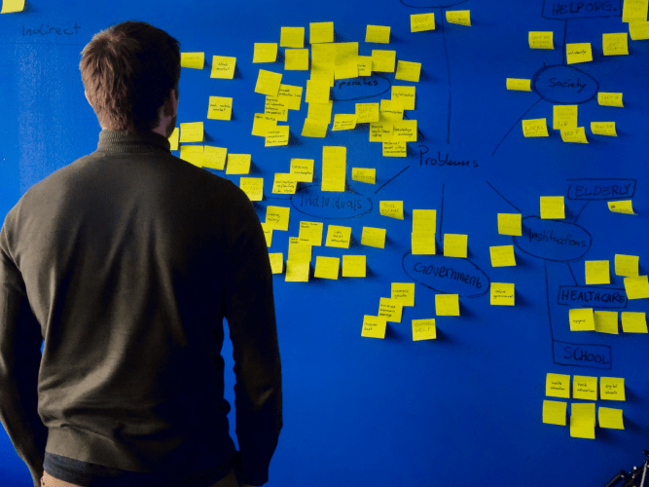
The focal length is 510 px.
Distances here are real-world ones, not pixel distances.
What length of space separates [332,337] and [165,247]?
121cm

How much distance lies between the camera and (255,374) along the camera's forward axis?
1.00m

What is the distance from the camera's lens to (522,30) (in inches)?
72.0

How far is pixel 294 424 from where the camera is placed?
6.64 ft

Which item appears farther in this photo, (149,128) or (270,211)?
(270,211)

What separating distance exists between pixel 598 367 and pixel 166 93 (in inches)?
67.7

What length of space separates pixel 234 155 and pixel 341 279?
2.11ft

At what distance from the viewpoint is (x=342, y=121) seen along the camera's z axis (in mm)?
1939

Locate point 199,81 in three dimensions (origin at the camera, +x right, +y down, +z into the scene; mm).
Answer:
(-493, -642, 2030)

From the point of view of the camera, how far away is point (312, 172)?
1969 mm

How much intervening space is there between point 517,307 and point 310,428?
92 centimetres

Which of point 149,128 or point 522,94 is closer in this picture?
point 149,128

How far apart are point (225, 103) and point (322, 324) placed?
0.95m

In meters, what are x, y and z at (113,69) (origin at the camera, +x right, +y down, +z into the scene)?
(-0.37, -0.30, 0.90)

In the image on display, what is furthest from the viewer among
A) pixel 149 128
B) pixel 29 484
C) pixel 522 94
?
pixel 29 484

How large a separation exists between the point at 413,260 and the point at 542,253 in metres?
0.47

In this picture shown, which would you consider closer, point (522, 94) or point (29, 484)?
point (522, 94)

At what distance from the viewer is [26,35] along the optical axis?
6.95ft

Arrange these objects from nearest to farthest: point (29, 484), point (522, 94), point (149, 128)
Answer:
point (149, 128), point (522, 94), point (29, 484)

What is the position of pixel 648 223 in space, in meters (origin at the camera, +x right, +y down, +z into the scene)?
(1.15, -0.07, 1.78)

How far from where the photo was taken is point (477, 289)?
189cm

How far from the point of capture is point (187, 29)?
2031 mm

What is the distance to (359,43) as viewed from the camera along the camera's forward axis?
1.93 meters
